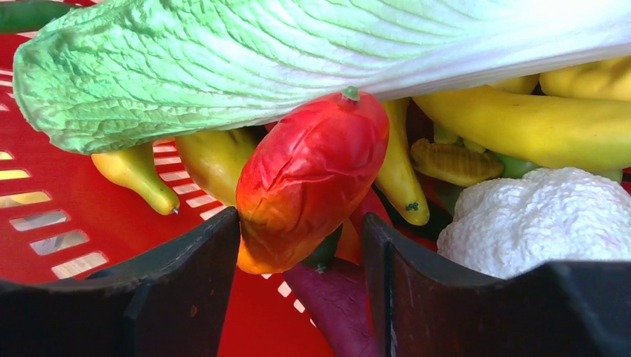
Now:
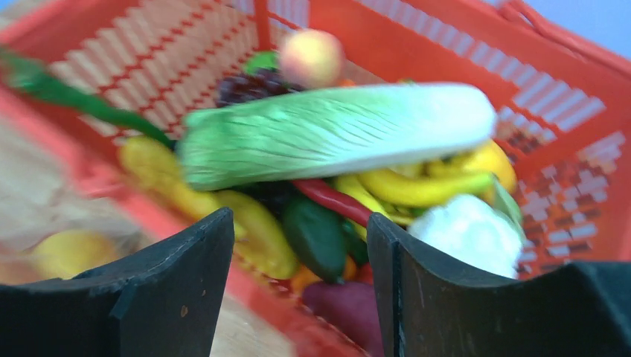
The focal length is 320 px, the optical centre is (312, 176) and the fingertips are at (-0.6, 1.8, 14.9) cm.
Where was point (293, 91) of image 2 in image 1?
out of view
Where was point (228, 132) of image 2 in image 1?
[72, 72]
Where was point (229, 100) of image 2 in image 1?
out of view
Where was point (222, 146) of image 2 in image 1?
[74, 99]
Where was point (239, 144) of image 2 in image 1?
[99, 93]
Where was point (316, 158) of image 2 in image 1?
[248, 104]
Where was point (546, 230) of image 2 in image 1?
out of view
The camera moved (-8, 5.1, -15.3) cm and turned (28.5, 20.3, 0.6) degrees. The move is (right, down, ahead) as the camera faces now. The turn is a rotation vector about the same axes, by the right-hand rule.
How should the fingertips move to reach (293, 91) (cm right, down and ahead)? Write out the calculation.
In image 1: out of view, so can't triangulate
Depth by eye ≈ 35.5 cm
Right of the camera = (x − centre x) × depth / focal length = (293 − 312) × 35.5 / 320 = -2.1 cm
Down from the camera = (y − centre y) × depth / focal length = (91 − 176) × 35.5 / 320 = -9.4 cm
From the fingertips = (right, down, depth) − fingertips = (-2.1, -9.4, 35.5) − (-0.6, 1.8, 14.9) = (-1.5, -11.2, 20.6) cm
Is that point where the fingertips would close? no
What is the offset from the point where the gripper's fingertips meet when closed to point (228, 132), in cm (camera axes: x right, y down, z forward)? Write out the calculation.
In image 1: (72, 72)
Lens distortion: small
Without the rotation = (72, 72) rotated by (-28.5, -20.3, -0.6) degrees = (-162, 232)
Shift in x = -162 − 228 = -390 px
Pixels from centre = -162 − 312 = -474 px
Depth = (focal length × move right − pixels from centre × move ahead) / shift = (320 × (-8) − (-474) × (-15.3)) / (-390) = (-2560 − 7252.2) / (-390) = -9812.2 / (-390) = 25.2 cm
Right of the camera = (x − centre x) × depth / focal length = (228 − 312) × 25.2 / 320 = -6.6 cm
Down from the camera = (y − centre y) × depth / focal length = (132 − 176) × 25.2 / 320 = -3.5 cm
From the fingertips = (right, down, depth) − fingertips = (-6.6, -3.5, 25.2) − (-0.6, 1.8, 14.9) = (-6.0, -5.3, 10.3) cm
Is that point where the fingertips would close? no
